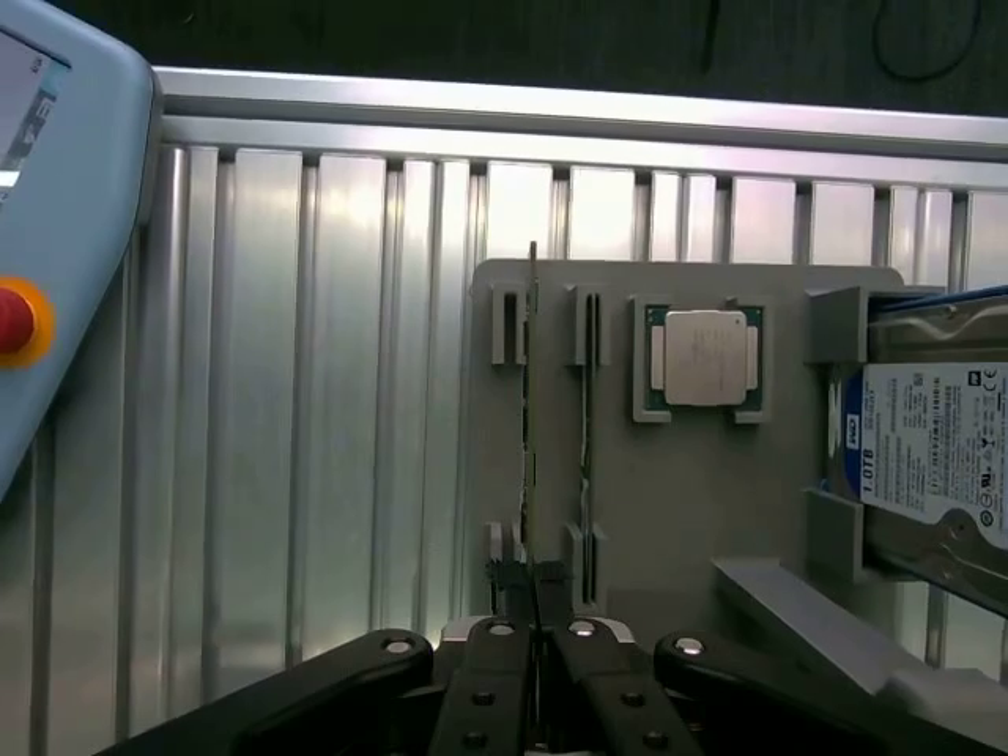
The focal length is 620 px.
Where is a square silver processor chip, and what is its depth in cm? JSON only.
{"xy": [704, 339], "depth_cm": 28.0}
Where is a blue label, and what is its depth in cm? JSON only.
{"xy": [852, 418], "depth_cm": 27.0}
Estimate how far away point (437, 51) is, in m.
1.13
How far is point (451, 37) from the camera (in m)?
1.13
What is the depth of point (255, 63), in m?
1.11
